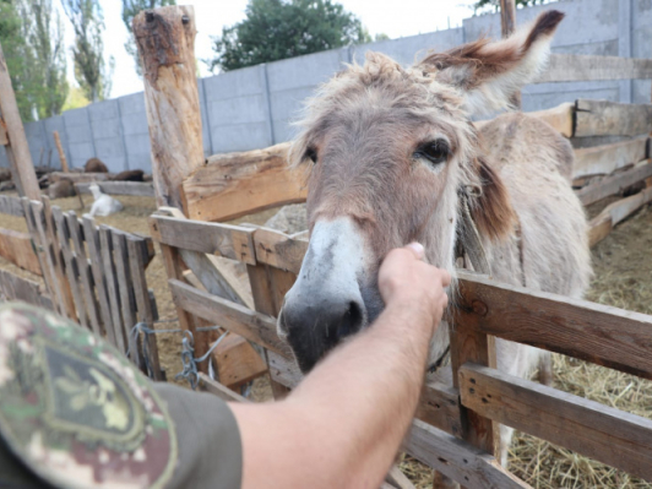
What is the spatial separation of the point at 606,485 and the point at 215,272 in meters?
2.45

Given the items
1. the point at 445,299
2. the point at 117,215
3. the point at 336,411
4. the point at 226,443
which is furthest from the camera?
the point at 117,215

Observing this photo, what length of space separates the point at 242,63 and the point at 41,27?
1628 centimetres

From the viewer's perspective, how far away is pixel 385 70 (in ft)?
6.56

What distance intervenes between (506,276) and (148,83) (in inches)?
96.8

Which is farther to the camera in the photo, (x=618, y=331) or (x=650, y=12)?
(x=650, y=12)

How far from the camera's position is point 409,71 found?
2.02 m

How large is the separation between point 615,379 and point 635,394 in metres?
0.23

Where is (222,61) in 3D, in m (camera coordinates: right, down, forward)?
(-5.64, -9.95, 26.14)

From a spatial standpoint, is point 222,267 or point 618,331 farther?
point 222,267

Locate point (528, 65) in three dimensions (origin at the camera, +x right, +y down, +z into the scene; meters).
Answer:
(0.92, -0.81, 2.16)

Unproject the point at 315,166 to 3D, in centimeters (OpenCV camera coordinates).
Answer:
(-4, -32, 193)

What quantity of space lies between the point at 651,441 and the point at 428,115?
1259 mm

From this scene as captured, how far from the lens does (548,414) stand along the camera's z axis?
146cm

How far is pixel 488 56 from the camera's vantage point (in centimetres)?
214

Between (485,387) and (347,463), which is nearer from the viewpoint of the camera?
(347,463)

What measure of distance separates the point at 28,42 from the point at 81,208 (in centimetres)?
2473

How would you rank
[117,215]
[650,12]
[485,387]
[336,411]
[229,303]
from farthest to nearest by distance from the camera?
[117,215]
[650,12]
[229,303]
[485,387]
[336,411]

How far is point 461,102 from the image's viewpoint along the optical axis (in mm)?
2027

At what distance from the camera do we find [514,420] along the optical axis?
1552 mm

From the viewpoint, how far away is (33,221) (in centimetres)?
462

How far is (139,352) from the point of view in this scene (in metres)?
3.43

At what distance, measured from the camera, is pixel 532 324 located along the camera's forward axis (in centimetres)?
144
